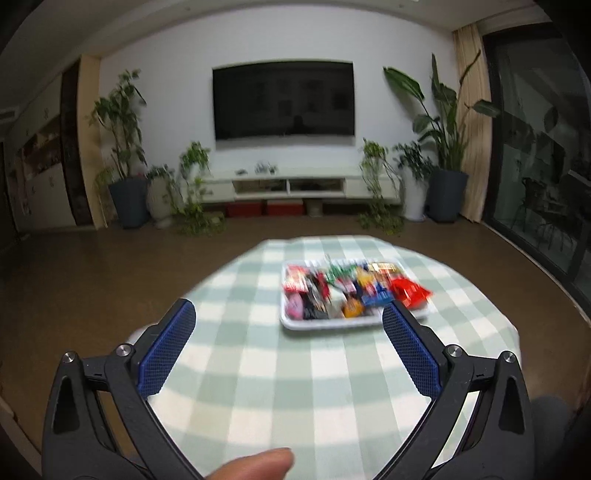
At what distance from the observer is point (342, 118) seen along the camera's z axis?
183.2cm

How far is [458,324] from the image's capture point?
0.319 meters

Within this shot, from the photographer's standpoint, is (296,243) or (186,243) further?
(186,243)

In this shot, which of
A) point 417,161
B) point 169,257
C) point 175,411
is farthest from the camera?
point 417,161

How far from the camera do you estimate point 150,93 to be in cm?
163.1

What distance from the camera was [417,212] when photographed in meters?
1.916

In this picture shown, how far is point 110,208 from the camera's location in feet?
6.662

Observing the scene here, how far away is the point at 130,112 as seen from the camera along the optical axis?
159.9 cm

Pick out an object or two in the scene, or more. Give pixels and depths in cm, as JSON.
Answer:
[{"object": "snacks", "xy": [351, 292], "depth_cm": 38.4}, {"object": "round table", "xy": [259, 369], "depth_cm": 28.8}, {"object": "red packet", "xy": [410, 294], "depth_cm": 35.6}, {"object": "white tray", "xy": [332, 326], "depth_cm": 33.7}]

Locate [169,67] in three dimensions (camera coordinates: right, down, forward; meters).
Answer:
(-1.161, -1.665, 1.541)

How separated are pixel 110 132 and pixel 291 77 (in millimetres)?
1943

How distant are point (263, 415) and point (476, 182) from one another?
8.878 feet

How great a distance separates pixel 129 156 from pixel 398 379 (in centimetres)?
244.2

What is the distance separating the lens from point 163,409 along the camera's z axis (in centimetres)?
19.9

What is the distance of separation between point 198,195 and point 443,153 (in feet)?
7.541

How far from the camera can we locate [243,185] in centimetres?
197.4

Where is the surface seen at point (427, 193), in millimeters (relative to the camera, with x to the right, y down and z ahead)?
(1366, -438, 1921)

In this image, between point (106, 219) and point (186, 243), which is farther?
point (106, 219)
